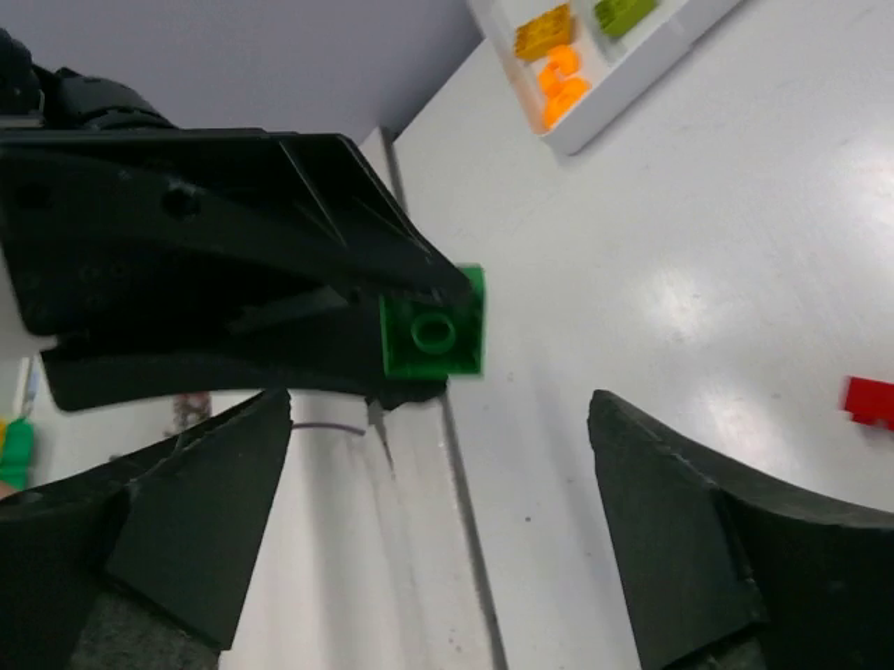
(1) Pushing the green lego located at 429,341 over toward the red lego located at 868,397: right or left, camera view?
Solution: right
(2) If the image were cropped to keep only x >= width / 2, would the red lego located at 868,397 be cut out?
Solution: no
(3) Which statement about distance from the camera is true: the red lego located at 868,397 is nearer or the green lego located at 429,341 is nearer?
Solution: the green lego is nearer
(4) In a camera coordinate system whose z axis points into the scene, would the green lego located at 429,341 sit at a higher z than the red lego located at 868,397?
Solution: no
